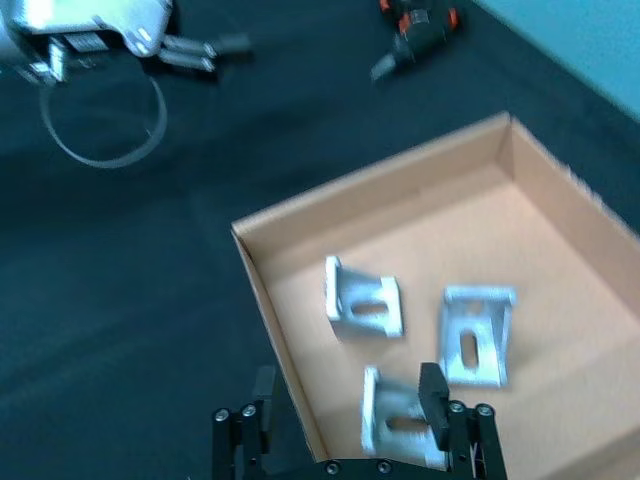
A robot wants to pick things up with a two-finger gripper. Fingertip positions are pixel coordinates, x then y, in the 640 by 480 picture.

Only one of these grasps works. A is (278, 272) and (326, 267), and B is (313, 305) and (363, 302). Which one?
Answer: B

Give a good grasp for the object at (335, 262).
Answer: [[348, 262], [348, 348]]

